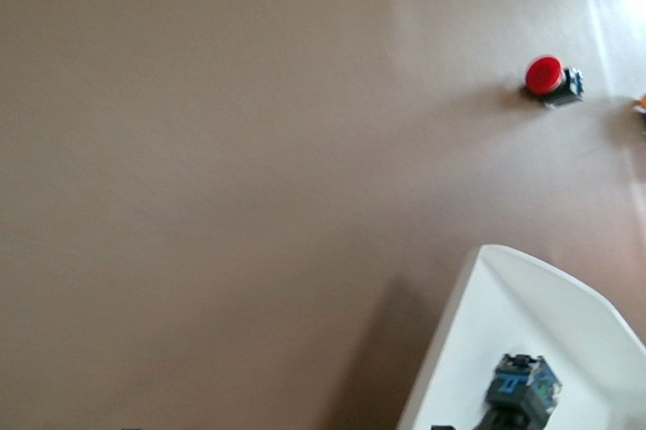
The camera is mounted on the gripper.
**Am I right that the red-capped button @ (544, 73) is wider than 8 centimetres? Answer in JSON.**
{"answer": false}

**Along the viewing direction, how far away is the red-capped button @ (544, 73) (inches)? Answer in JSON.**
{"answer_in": 20.0}

